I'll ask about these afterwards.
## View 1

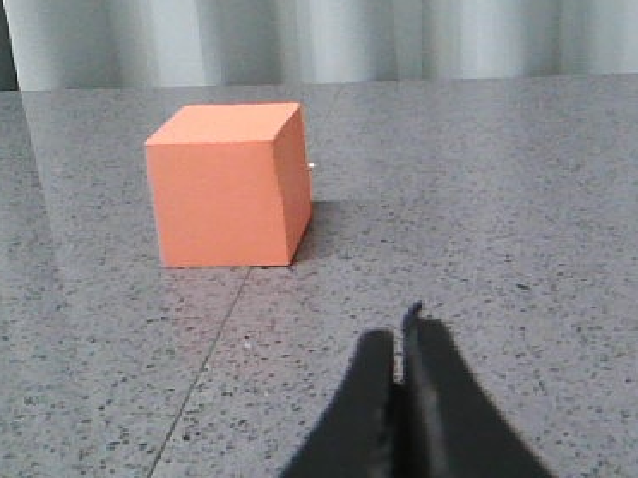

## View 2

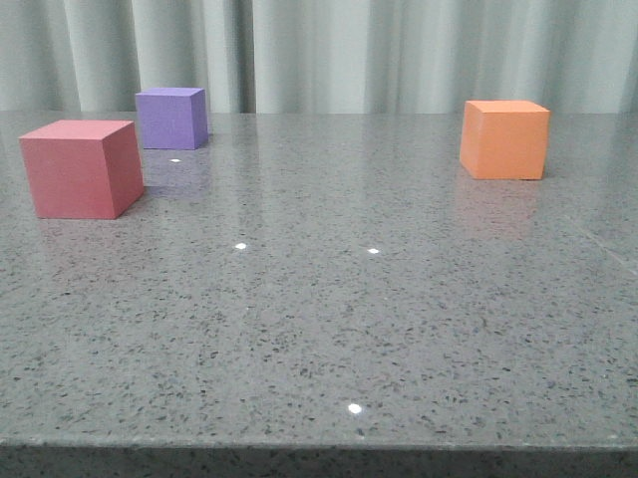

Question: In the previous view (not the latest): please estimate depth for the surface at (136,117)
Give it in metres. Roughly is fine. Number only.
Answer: 0.65

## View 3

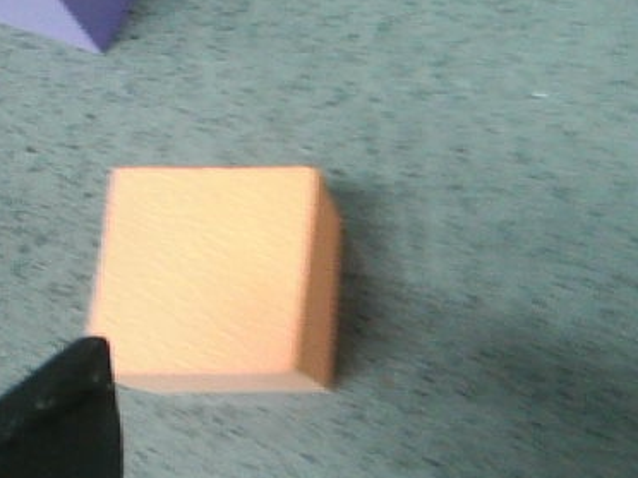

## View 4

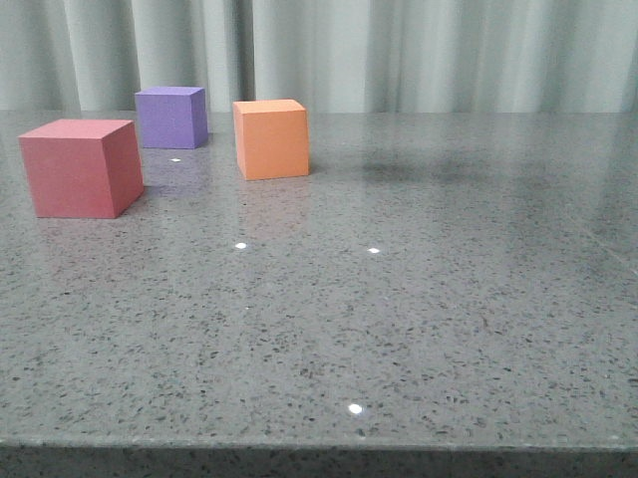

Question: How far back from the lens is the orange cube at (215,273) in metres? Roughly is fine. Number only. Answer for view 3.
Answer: 0.24

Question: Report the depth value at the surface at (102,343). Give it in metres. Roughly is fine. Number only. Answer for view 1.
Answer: 0.35

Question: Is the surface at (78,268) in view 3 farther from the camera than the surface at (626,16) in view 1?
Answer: no

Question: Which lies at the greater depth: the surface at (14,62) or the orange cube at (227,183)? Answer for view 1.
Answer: surface at (14,62)

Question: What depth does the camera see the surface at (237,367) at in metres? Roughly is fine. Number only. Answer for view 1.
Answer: 0.32

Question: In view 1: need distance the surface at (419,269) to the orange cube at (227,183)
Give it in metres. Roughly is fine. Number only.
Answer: 0.10

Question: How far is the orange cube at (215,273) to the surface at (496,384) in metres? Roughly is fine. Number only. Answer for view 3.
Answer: 0.10

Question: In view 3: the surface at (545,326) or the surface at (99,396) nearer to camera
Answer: surface at (99,396)

